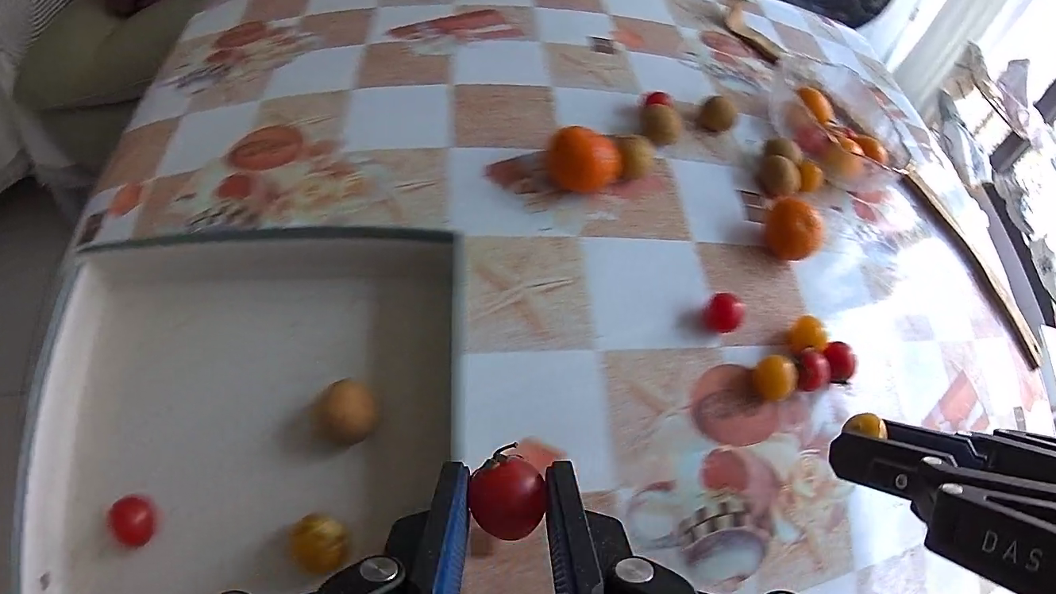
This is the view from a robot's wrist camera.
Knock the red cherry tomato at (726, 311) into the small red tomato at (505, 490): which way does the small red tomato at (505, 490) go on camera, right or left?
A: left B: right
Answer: A
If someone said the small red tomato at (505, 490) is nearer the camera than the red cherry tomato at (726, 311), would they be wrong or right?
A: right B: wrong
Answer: A
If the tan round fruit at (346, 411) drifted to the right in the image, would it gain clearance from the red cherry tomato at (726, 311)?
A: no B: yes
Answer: A
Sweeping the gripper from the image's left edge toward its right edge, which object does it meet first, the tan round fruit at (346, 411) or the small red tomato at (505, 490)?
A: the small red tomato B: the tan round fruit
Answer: B
